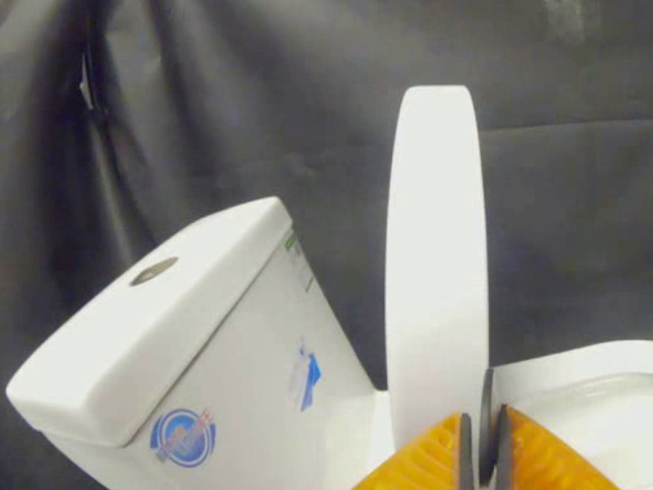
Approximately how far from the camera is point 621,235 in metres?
0.650

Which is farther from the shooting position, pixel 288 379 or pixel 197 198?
pixel 197 198

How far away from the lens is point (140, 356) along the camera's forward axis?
0.233 meters

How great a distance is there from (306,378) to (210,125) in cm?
53.1

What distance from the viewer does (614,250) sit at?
664 mm

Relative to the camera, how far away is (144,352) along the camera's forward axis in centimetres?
23.7

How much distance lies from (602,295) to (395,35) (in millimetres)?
682

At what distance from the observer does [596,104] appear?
1.889 feet

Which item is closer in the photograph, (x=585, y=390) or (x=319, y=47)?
(x=585, y=390)

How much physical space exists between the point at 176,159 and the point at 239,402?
50.5cm

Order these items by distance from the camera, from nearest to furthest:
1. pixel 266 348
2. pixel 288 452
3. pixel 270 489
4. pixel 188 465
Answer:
pixel 188 465 → pixel 270 489 → pixel 288 452 → pixel 266 348

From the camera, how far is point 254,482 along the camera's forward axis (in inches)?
10.75

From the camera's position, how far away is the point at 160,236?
0.677 meters

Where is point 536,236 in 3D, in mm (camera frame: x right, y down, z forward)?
(369, -19, 692)

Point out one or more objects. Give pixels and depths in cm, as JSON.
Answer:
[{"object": "round blue sticker", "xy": [183, 437], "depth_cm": 23.9}]

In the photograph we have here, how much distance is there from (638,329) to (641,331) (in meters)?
0.017

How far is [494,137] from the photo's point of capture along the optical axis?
0.644m

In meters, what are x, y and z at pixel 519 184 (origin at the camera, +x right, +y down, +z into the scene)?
(0.321, -0.122, 0.665)
